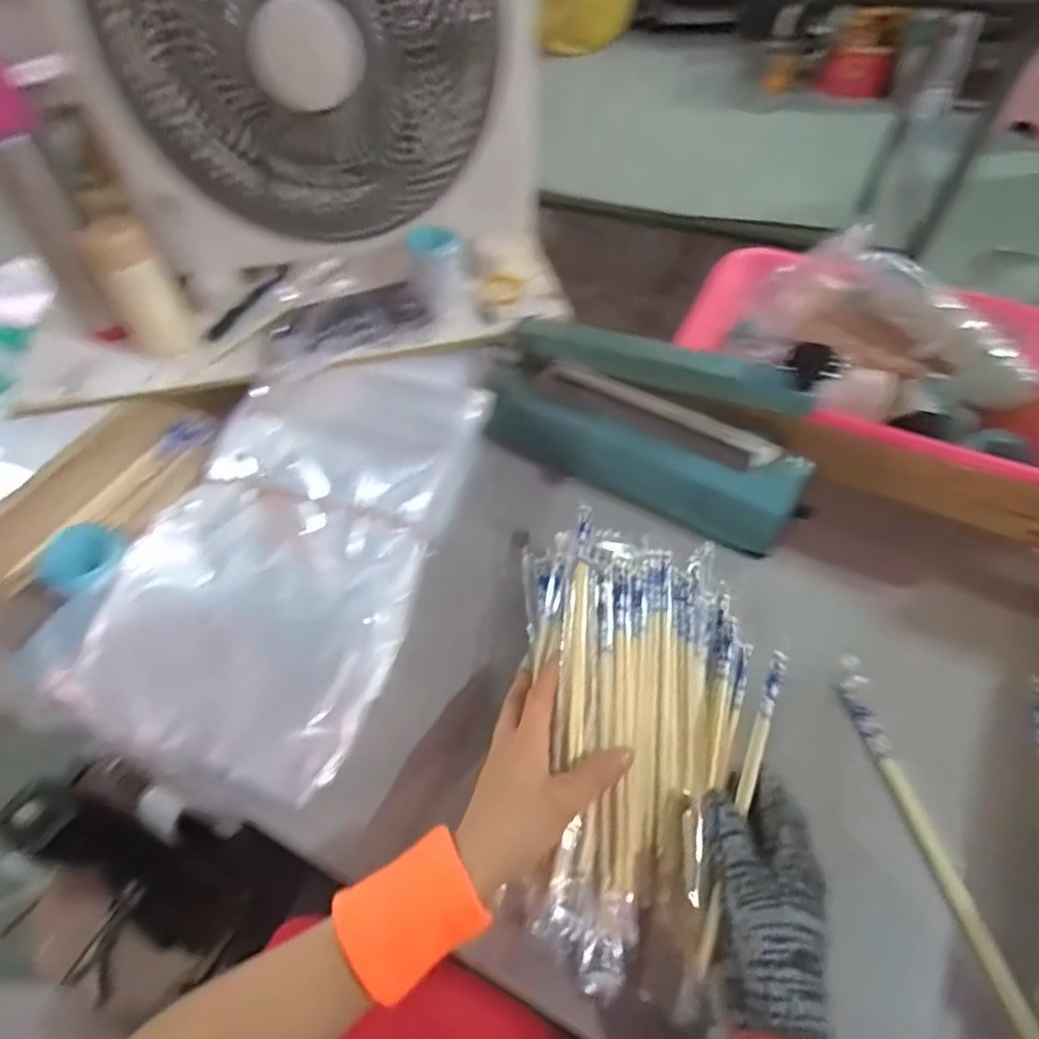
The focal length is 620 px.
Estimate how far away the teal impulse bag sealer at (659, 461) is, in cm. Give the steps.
Edges: (498, 364), (807, 488)
Actual size ≈ 30.0 cm
Size in pixels = sqrt((807 - 498)^2 + (488 - 364)^2) = 333 px
Distance = focal length * actual size / size in pixels = 620 * 30.0 / 333 = 55.9 cm
